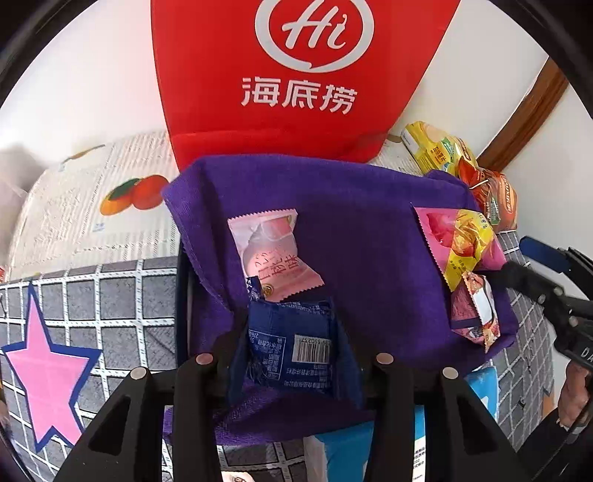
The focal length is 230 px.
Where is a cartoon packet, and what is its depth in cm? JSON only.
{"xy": [264, 238], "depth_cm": 16.3}
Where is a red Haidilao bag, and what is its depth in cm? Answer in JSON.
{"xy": [297, 77], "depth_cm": 13.4}
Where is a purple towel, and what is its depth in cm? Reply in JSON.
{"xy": [357, 231], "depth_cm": 20.0}
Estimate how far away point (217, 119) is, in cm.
15.8
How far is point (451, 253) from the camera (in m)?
0.188
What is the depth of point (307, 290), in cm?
15.7
